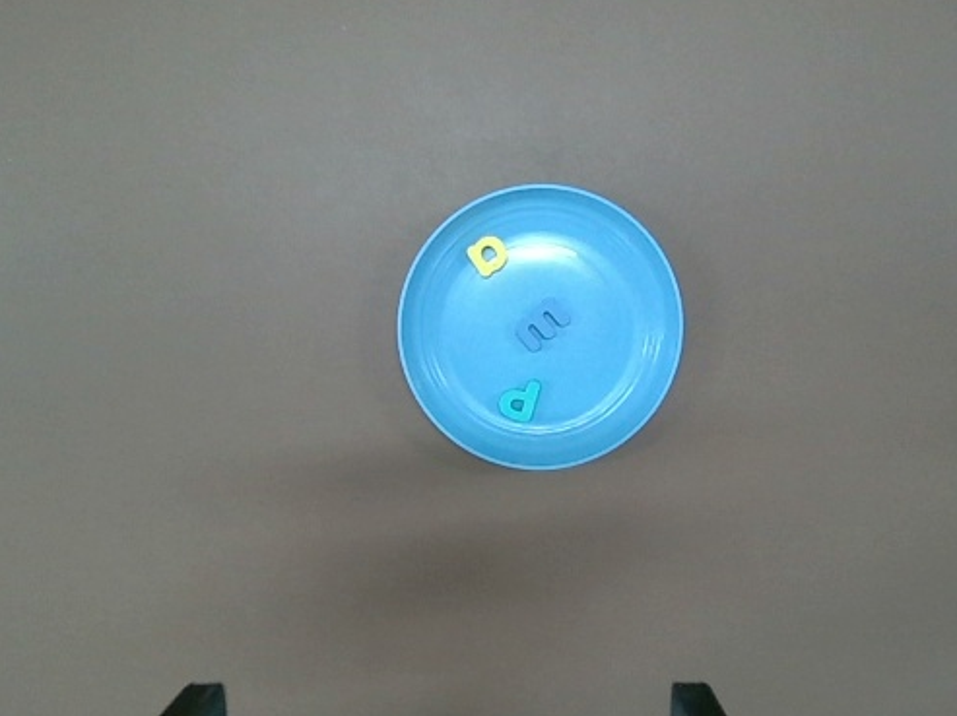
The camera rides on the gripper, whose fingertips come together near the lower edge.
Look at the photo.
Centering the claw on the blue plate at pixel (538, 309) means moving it 3.8 centimeters to the right and 10.5 centimeters up.
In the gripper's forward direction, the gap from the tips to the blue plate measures 38.1 centimeters.
